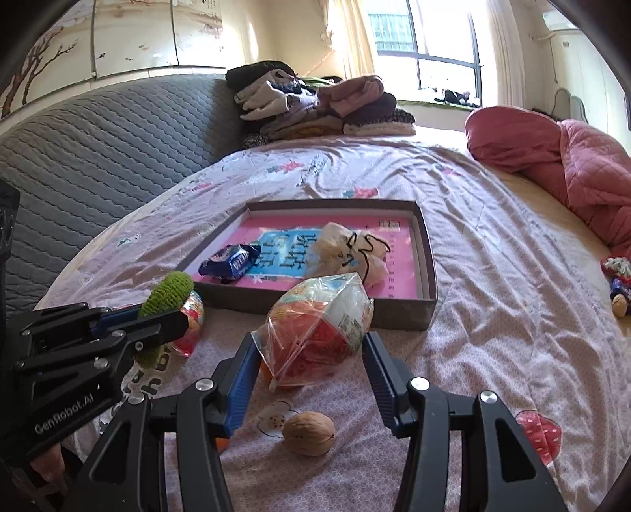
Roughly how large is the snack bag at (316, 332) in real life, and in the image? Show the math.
Real size ≈ 5.0 cm
Edges: (301, 282), (331, 377)
Size in pixels = √((331 - 301)² + (377 - 282)²) = 100 px
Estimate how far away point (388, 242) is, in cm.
31.4
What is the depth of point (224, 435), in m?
0.063
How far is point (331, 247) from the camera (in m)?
0.258
